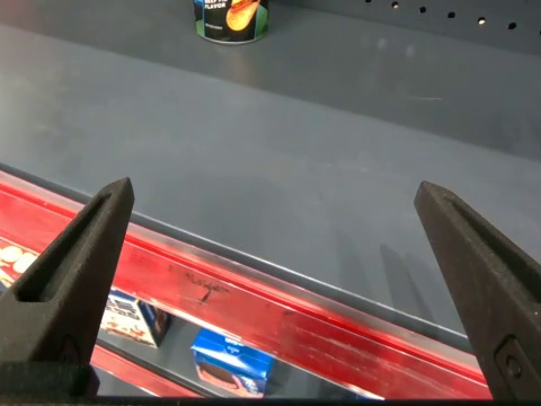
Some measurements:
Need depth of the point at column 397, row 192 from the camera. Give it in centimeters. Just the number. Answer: 21.5
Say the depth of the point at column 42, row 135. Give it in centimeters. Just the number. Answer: 22.6
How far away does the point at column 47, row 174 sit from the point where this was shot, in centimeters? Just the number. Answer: 20.9
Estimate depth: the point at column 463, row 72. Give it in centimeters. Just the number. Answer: 30.2
